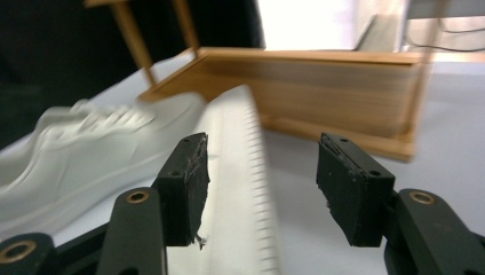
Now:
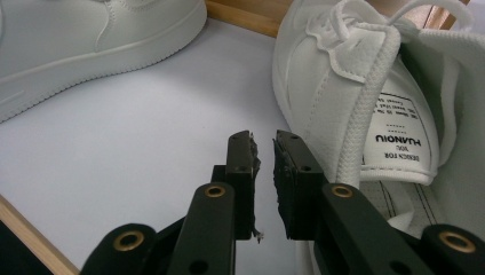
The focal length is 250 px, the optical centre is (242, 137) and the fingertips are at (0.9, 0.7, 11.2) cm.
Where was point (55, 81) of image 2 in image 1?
[101, 192]
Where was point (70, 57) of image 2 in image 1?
[111, 172]
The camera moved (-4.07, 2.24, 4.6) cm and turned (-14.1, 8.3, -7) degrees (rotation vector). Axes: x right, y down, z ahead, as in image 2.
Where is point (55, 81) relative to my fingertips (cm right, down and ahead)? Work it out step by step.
In image 1: (101, 192)
Lens distortion: small
Corrected for the turn = (101, 192) rotated by (14.1, -8.3, 7) degrees = (49, 111)
Parallax in y = 111 - 81 = 30 px
Pixels from centre = 111 - 137 = -26 px
Depth = (focal length * move down - pixels from centre * move ahead) / parallax = (250 * 2.24 - (-26) * 4.6) / 30 = (560 - (-119.6)) / 30 = 679.6 / 30 = 22.7 cm
Right of the camera ≈ -17.2 cm
Down from the camera ≈ -5.1 cm
Offset = (right, down, depth) - fingertips = (-17.2, -5.1, 22.7) - (0.9, 0.7, 11.2) = (-18.1, -5.8, 11.5) cm
If I closed now, would that point be between the fingertips? no
